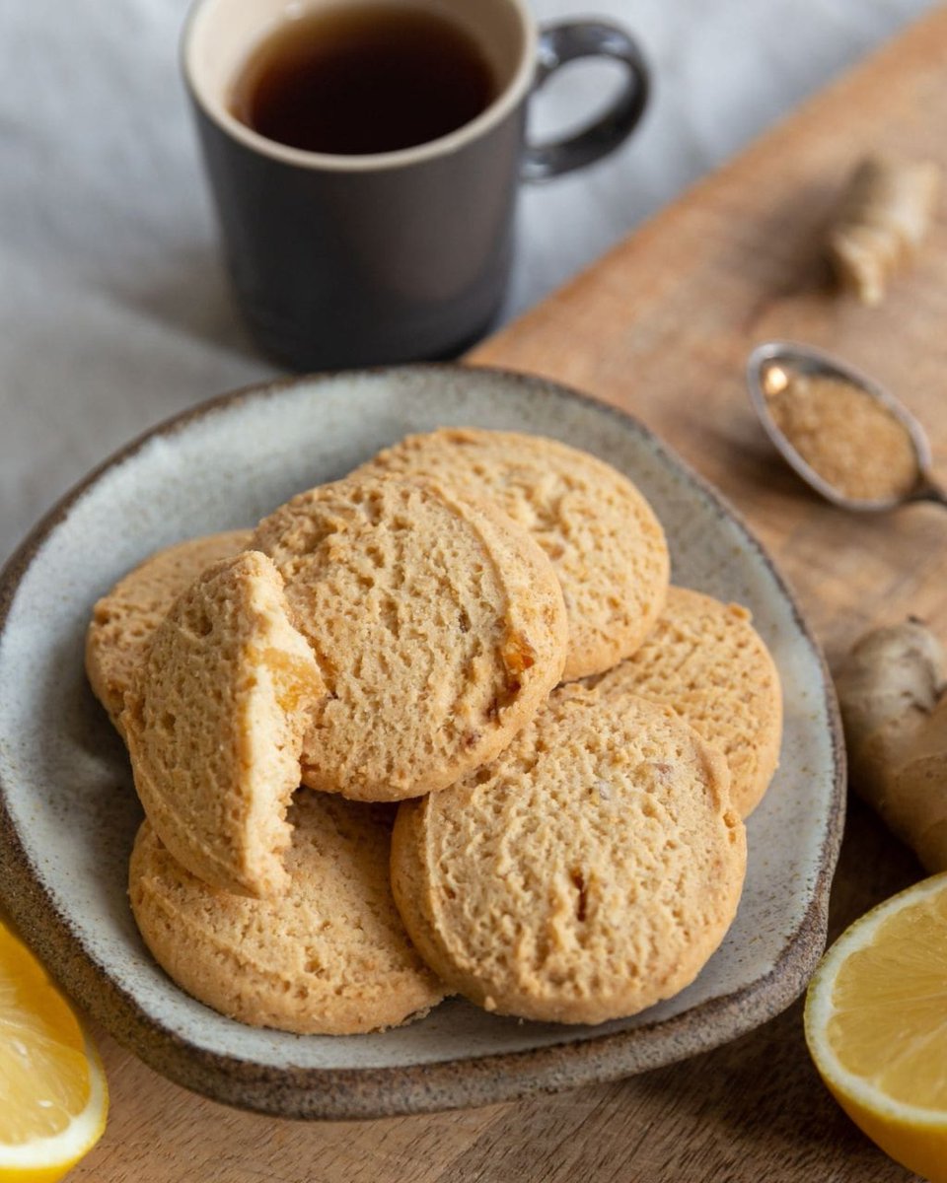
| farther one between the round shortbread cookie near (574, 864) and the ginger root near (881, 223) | ginger root |
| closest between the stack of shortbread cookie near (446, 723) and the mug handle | stack of shortbread cookie |
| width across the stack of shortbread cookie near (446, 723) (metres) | 0.116 |
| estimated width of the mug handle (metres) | 0.027 |
